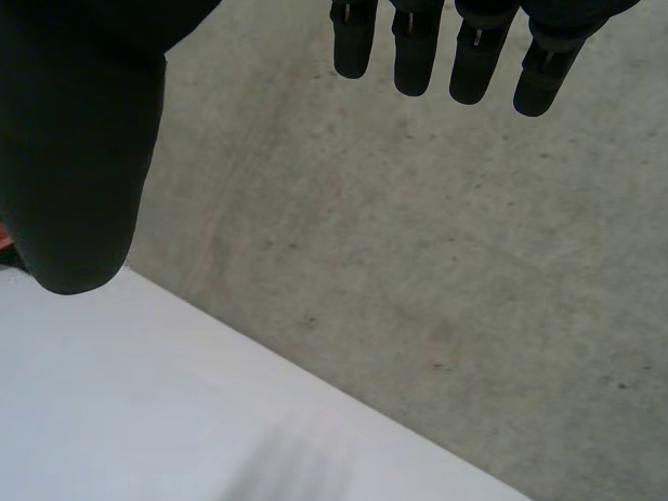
Query: Please identify which of point 10,364 and point 391,331 is nearest the camera.
Result: point 10,364
Query: How far away does point 12,292 sit from the point where this was shot? Report lengths in cm. Digits only.
Result: 49.9
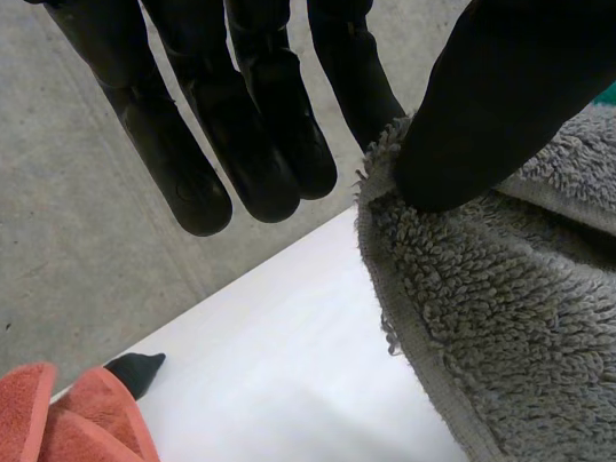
Query: Please identify which of point 15,332 and point 205,441 is nearest the camera.
Result: point 205,441
Query: How far away does point 262,297 sit from the point where this was shot? Report lengths in cm. Digits only.
Result: 53.8
